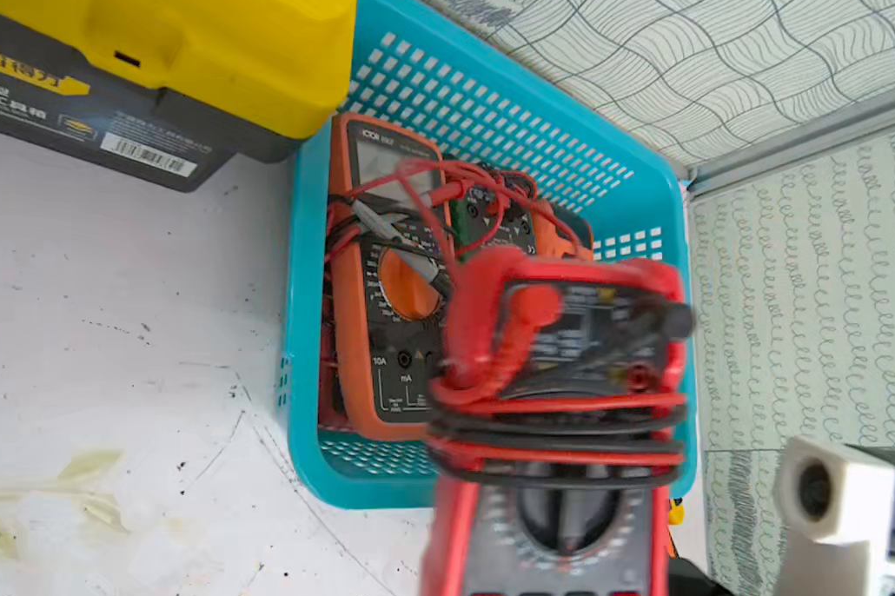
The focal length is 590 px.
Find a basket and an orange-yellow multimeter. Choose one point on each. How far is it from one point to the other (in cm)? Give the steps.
Basket: pixel (428, 80), depth ≈ 37.3 cm
Orange-yellow multimeter: pixel (382, 247), depth ≈ 32.2 cm
Difference across the image ≈ 11.1 cm
Depth difference = 37.3 - 32.2 = 5.1 cm
Distance = sqrt(difference across the image^2 + depth difference^2) = sqrt(11.1^2 + 5.1^2) = 12.2 cm
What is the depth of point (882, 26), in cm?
53.4
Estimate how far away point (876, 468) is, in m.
0.197
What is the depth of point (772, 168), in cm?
73.1
